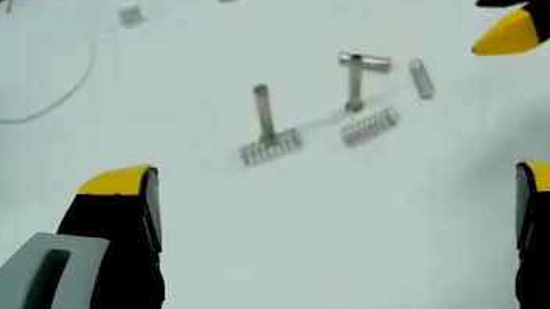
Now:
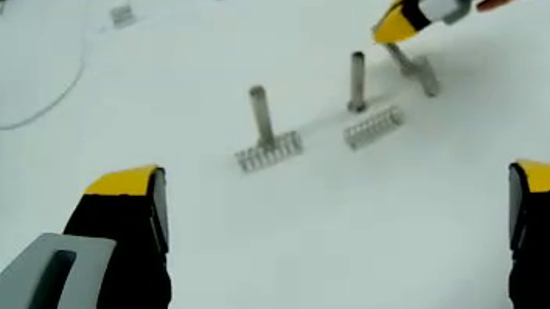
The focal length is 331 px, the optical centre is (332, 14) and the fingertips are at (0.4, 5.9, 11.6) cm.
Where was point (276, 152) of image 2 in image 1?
[277, 147]
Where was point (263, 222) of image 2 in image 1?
[263, 213]
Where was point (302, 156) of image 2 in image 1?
[302, 152]
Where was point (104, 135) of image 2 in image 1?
[112, 131]
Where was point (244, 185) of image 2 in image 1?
[246, 179]
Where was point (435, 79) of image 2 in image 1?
[430, 82]
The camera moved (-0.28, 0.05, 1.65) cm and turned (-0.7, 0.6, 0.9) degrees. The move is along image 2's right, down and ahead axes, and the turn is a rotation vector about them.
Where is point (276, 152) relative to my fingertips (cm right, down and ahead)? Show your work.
In image 1: (277, 147)
Lens distortion: small
Corrected for the turn = (277, 147) rotated by (0.7, -0.6, -0.9) degrees = (276, 143)
Parallax in y = 143 − 152 = -9 px, too small to triangulate
Depth by eye ≈ 24.3 cm
Right of the camera ≈ -4.4 cm
Down from the camera ≈ 10.9 cm
From the fingertips = (right, down, depth) − fingertips = (-4.4, 10.9, 24.3) − (0.4, 5.9, 11.6) = (-4.8, 5.0, 12.7) cm
Between the fingers? no
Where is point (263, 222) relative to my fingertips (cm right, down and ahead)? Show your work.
In image 1: (263, 213)
Lens distortion: too large to triangulate
Depth by eye ≈ 18.6 cm
Right of the camera ≈ -4.6 cm
Down from the camera ≈ 14.0 cm
From the fingertips = (right, down, depth) − fingertips = (-4.6, 14.0, 18.6) − (0.4, 5.9, 11.6) = (-5.0, 8.1, 7.0) cm
Between the fingers? no
